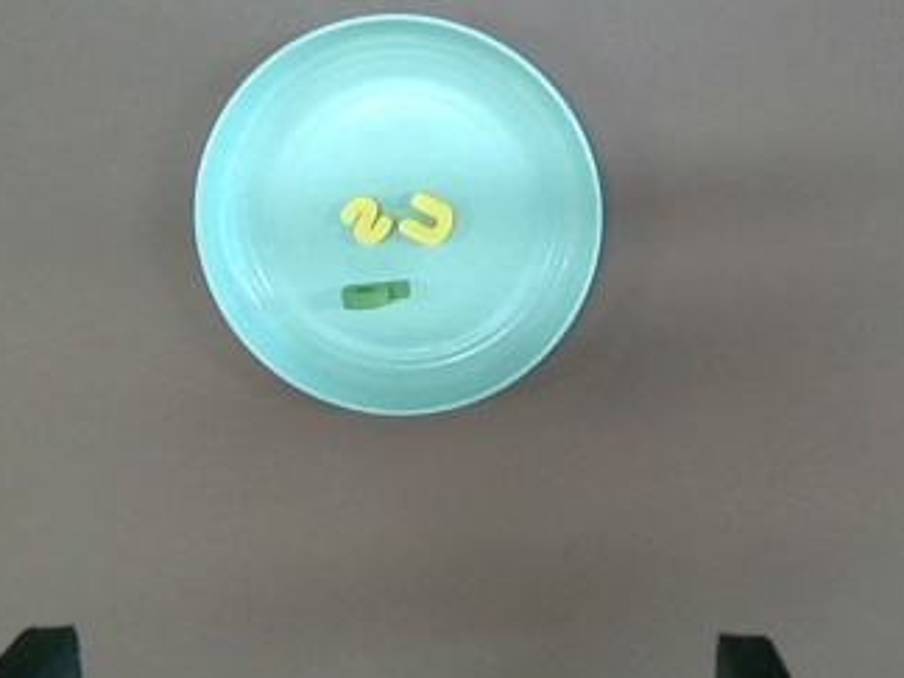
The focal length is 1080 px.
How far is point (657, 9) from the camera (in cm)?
52.7
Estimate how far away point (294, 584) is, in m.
0.599
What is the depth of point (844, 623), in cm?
60.0
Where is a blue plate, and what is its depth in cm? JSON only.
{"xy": [383, 299], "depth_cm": 55.5}
